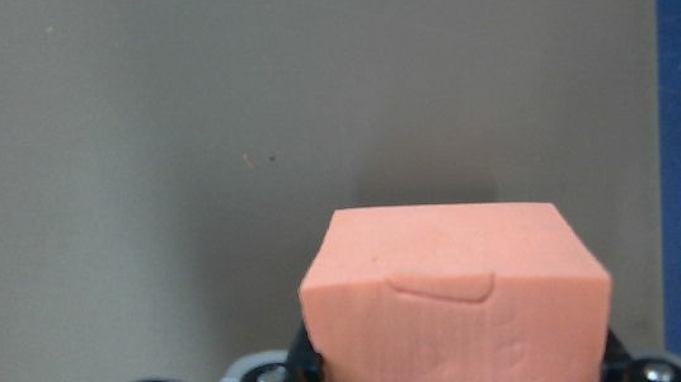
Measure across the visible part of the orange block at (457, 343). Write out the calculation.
Physical span ≈ 5.5 cm
Edges: (313, 343), (604, 343)
Span in the image = 604 - 313 = 291 px
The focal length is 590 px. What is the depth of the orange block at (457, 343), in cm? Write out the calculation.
Depth = focal length × physical span / span in the image = 590 × 5.5 / 291 = 11.2 cm
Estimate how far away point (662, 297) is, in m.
0.18
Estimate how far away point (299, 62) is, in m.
0.17
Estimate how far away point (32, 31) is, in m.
0.18
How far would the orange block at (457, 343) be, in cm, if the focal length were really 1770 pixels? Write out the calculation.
Depth = focal length × physical span / span in the image = 1770 × 5.5 / 291 = 33.5 cm
